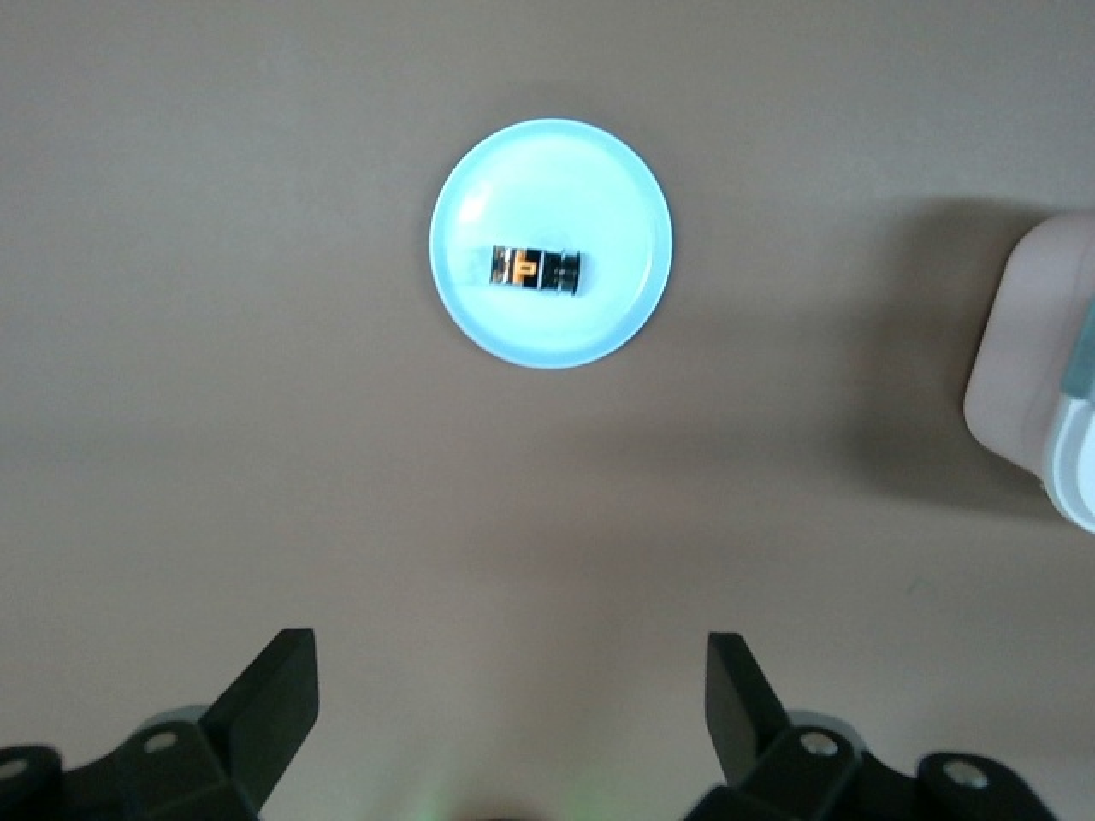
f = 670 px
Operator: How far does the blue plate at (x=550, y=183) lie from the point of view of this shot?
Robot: The blue plate at (x=550, y=183) appears at a camera distance of 510 millimeters.
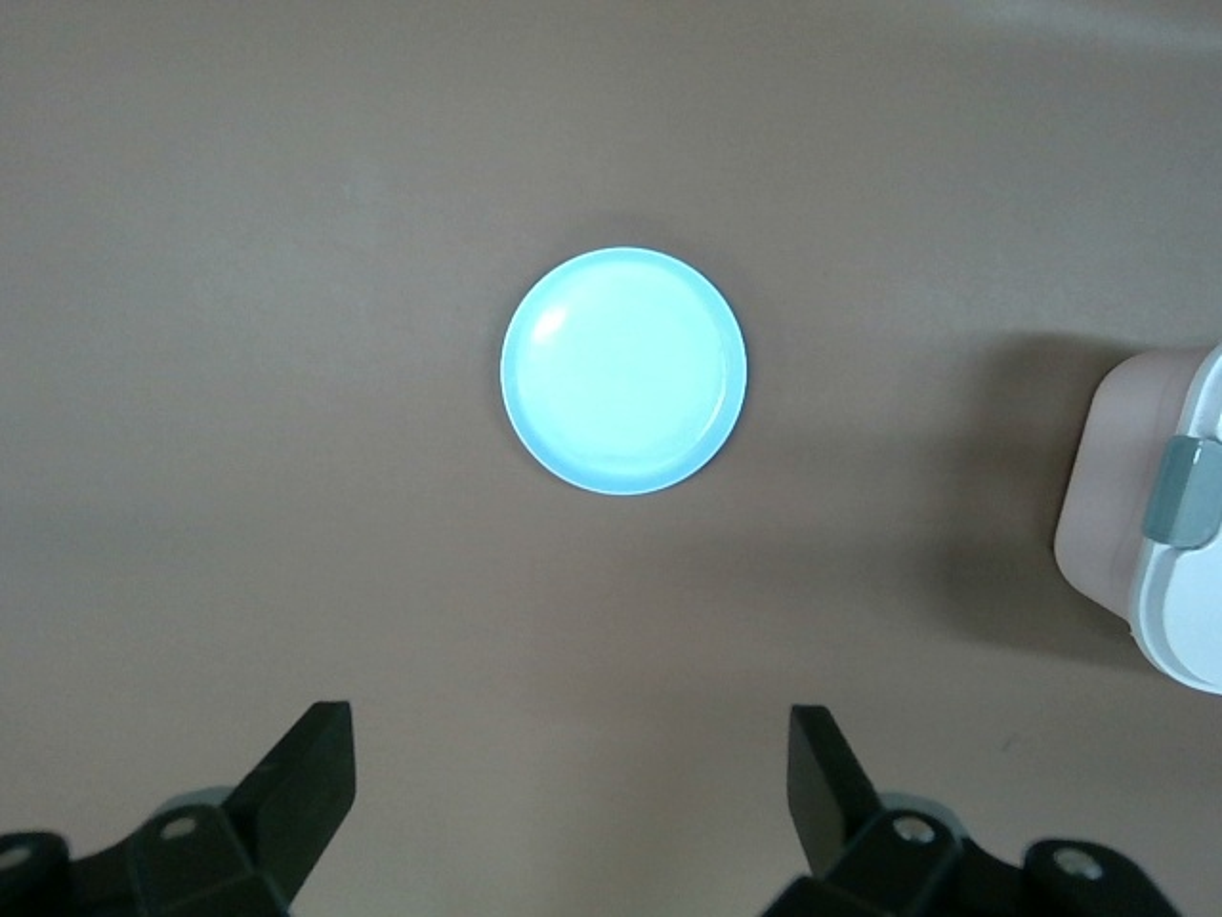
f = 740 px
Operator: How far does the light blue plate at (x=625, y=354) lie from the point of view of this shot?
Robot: The light blue plate at (x=625, y=354) appears at a camera distance of 573 millimeters.
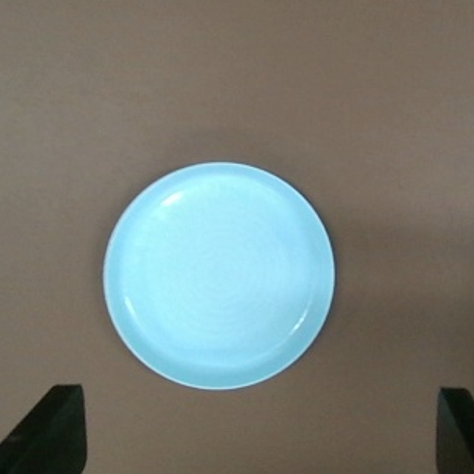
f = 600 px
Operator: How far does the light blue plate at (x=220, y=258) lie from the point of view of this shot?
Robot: The light blue plate at (x=220, y=258) appears at a camera distance of 503 millimeters.
